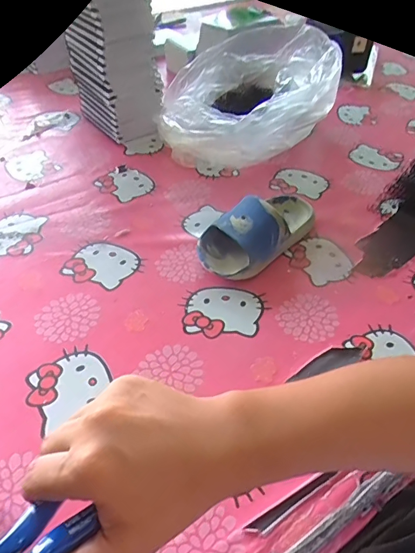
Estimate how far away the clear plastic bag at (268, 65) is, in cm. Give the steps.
Edge pixels: (164, 142), (340, 49)
Physical size ≈ 32.4 cm
Apparent size = √((340 - 164)² + (142 - 49)²) = 199 px
Focal length ≈ 420 px
Distance = focal length × physical size / apparent size = 420 × 32.4 / 199 = 68.4 cm
